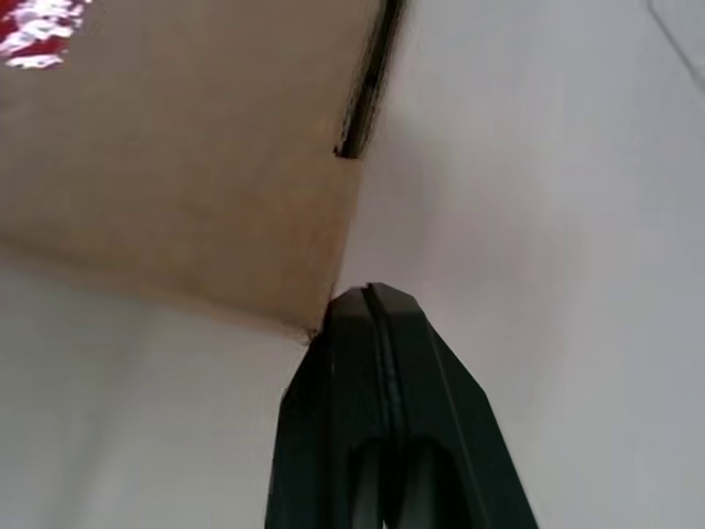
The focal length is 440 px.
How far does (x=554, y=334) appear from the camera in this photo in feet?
0.455

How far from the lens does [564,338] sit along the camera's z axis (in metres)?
0.139

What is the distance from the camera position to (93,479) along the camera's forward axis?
110mm

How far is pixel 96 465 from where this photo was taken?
111mm

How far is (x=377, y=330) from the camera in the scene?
0.070 m

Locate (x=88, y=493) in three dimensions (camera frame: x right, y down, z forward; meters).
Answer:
(-0.067, 0.059, 0.110)

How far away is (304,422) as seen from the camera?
0.060 m

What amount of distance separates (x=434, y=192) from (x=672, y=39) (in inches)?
5.66

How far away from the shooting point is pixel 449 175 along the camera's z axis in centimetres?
13.8

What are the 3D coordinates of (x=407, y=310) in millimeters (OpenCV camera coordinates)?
(10, 8, 75)

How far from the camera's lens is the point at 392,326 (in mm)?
70

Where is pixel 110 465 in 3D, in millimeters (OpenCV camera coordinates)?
(-61, 52, 110)

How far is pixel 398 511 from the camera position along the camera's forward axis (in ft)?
0.198
